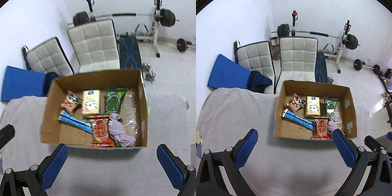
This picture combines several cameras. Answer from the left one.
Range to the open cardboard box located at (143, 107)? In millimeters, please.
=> The estimated depth of the open cardboard box located at (143, 107) from the camera is 331 millimetres.
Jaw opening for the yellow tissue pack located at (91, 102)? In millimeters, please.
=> For the yellow tissue pack located at (91, 102), the width is 69 millimetres.
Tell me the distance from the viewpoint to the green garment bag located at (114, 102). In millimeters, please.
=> The distance from the camera to the green garment bag located at (114, 102) is 371 millimetres.
